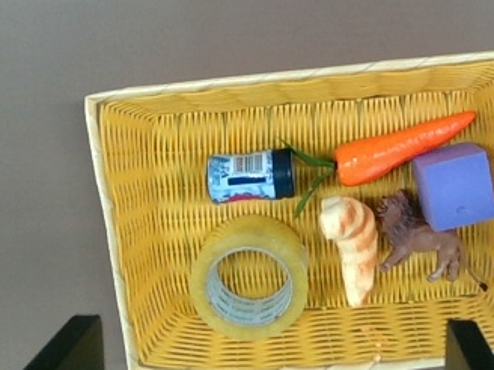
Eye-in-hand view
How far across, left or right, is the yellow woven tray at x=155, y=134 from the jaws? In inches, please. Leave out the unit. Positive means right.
-5.6
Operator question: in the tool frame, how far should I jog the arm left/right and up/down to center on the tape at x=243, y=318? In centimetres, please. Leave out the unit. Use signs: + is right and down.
[-5.8, 17.5]
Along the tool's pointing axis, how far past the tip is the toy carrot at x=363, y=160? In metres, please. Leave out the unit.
0.372
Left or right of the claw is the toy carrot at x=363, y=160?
right
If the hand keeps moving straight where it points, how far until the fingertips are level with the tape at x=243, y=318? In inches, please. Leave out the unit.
15.0
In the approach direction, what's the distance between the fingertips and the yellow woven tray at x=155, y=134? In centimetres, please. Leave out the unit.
40.5
